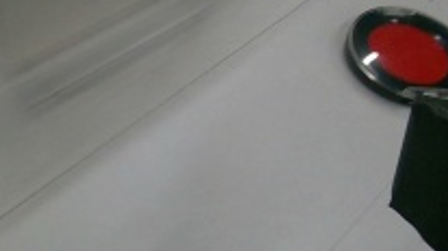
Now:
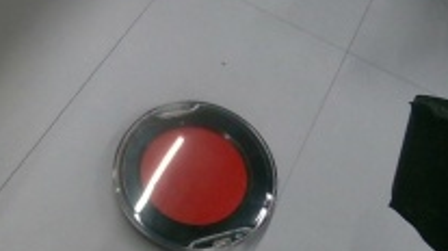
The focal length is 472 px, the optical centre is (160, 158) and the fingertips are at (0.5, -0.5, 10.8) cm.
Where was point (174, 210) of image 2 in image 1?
[392, 70]
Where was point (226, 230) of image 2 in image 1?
[433, 89]
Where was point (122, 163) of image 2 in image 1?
[353, 35]
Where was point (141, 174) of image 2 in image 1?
[368, 43]
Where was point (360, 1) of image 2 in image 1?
out of view
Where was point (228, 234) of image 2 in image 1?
[435, 90]
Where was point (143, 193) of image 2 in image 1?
[370, 54]
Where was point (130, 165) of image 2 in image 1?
[360, 37]
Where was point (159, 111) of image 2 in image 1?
[382, 10]
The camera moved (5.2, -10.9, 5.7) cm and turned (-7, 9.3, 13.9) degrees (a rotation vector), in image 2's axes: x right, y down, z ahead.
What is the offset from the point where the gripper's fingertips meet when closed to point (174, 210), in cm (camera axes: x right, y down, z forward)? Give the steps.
Same point in image 1: (392, 70)
Lens distortion: small
Without the rotation = (392, 70) rotated by (7, -9.3, -13.9) degrees = (277, -27)
Shift in y = -27 − 210 = -237 px
Pixels from centre = -27 − 158 = -185 px
Depth = (focal length × move down − pixels from centre × move ahead) / shift = (472 × (-10.9) − (-185) × 5.7) / (-237) = (-5144.8 − (-1054.5)) / (-237) = -4090.3 / (-237) = 17.3 cm
Right of the camera = (x − centre x) × depth / focal length = (174 − 160) × 17.3 / 472 = 0.5 cm
Down from the camera = (y − centre y) × depth / focal length = (210 − 158) × 17.3 / 472 = 1.9 cm
From the fingertips = (right, down, depth) − fingertips = (0.5, 1.9, 17.3) − (0.5, -0.5, 10.8) = (0.0, 2.4, 6.5) cm
Would closing now pinch that exact spot? no
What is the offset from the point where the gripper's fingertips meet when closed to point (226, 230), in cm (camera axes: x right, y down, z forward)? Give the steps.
Same point in image 1: (433, 89)
Lens distortion: small
Without the rotation = (433, 89) rotated by (7, -9.3, -13.9) degrees = (317, -16)
Shift in y = -16 − 230 = -246 px
Pixels from centre = -16 − 158 = -174 px
Depth = (focal length × move down − pixels from centre × move ahead) / shift = (472 × (-10.9) − (-174) × 5.7) / (-246) = (-5144.8 − (-991.8)) / (-246) = -4153 / (-246) = 16.9 cm
Right of the camera = (x − centre x) × depth / focal length = (226 − 160) × 16.9 / 472 = 2.4 cm
Down from the camera = (y − centre y) × depth / focal length = (230 − 158) × 16.9 / 472 = 2.6 cm
From the fingertips = (right, down, depth) − fingertips = (2.4, 2.6, 16.9) − (0.5, -0.5, 10.8) = (1.9, 3.1, 6.1) cm
Would closing now pinch that exact spot? no
